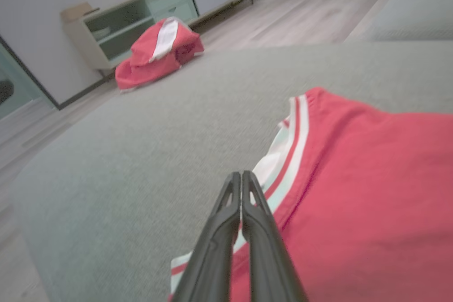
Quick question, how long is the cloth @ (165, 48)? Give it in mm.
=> About 190 millimetres.
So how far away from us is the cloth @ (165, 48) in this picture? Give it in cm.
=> About 42.5 centimetres.
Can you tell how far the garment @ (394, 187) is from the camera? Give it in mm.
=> About 106 millimetres.
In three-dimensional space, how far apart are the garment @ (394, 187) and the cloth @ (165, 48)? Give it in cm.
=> About 45.2 centimetres.
